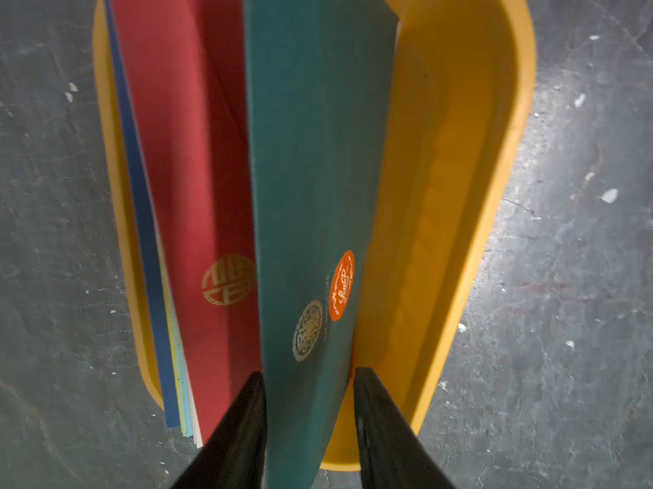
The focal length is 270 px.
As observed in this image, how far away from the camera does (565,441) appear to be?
9.35 inches

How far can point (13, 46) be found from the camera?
15.9 cm

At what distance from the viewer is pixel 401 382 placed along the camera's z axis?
0.535ft

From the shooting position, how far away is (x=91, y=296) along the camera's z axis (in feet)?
0.751

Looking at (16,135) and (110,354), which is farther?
(110,354)

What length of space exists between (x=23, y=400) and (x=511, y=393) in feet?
1.611

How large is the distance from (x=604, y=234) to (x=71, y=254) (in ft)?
1.248

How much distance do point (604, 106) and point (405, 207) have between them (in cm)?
11.1

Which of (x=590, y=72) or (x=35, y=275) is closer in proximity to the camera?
(x=590, y=72)

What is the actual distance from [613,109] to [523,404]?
0.652ft

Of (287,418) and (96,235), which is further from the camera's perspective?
(96,235)

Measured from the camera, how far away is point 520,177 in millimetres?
166

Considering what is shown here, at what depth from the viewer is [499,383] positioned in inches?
8.75

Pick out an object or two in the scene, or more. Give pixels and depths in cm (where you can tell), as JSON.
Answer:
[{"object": "box", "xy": [471, 170]}, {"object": "green envelope", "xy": [302, 170]}, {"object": "red envelope", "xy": [182, 170], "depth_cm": 9.0}]

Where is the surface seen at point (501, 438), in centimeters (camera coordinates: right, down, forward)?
(14.4, 15.1, 24.3)

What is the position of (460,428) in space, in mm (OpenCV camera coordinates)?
(112, 145, 243)

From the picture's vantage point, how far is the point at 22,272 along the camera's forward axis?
0.226 metres

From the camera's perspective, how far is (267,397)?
0.260 ft
